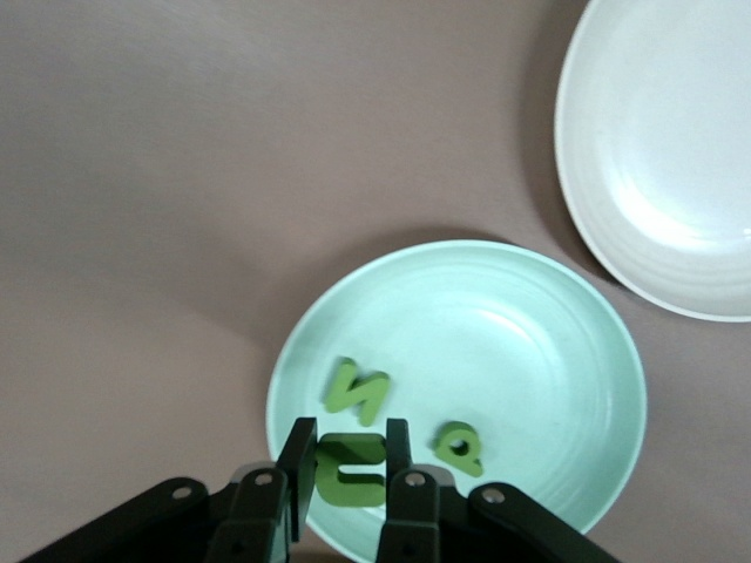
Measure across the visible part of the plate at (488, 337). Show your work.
Real span ≈ 18.4 cm
Opposite edges: (294, 328), (645, 411)
Span in the image = √((645 − 294)² + (411 − 328)²) = 361 px
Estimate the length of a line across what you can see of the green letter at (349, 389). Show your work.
Real span ≈ 2.9 cm
Opposite edges: (332, 383), (381, 402)
Span in the image = √((381 − 332)² + (402 − 383)²) = 53 px
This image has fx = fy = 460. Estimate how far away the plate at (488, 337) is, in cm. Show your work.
Distance from the camera = focal length × real span / span in the image = 460 × 18.4 / 361 = 23.4 cm
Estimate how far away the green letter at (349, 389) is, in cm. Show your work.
Distance from the camera = focal length × real span / span in the image = 460 × 2.9 / 53 = 25.2 cm
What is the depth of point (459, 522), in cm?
10.8
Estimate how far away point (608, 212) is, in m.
0.229
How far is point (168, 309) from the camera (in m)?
0.250
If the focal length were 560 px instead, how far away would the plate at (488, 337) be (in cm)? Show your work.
Distance from the camera = focal length × real span / span in the image = 560 × 18.4 / 361 = 28.5 cm
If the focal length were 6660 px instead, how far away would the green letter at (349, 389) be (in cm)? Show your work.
Distance from the camera = focal length × real span / span in the image = 6660 × 2.9 / 53 = 364.4 cm
